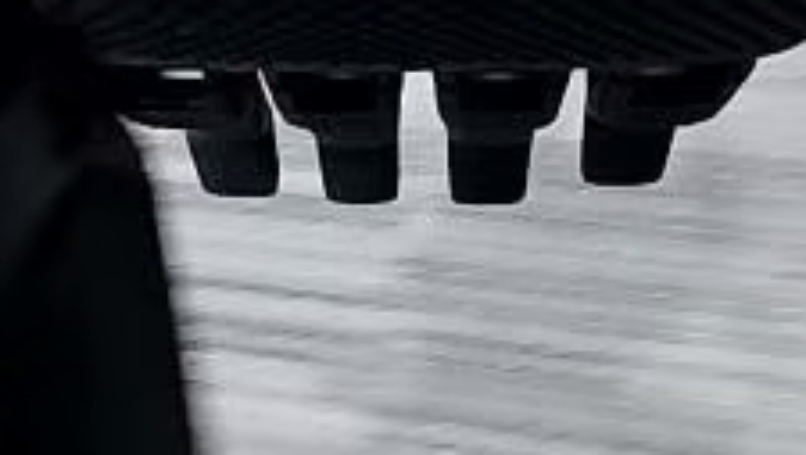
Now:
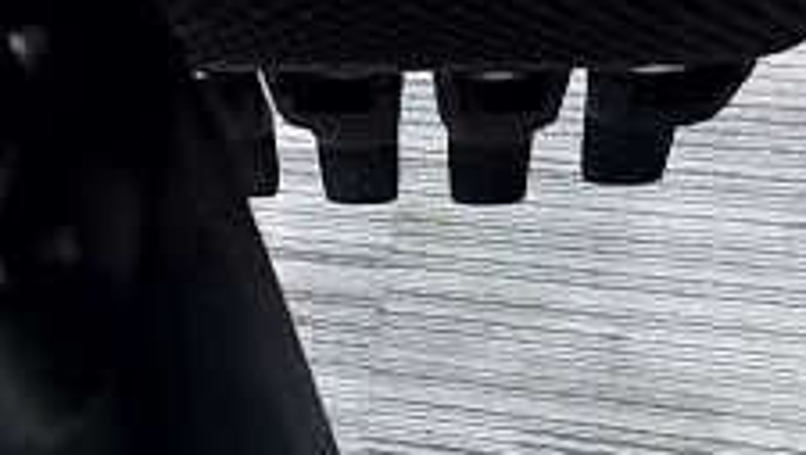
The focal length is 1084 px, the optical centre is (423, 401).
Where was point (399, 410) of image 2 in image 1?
[399, 446]
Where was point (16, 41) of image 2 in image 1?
on the gripper
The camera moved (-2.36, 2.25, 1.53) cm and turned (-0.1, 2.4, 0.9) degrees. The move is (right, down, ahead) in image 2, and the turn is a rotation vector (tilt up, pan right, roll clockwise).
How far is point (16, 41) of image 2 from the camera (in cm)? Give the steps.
Same point in image 1: it moves with the camera, so can't triangulate
Depth by eye ≈ 5.8 cm
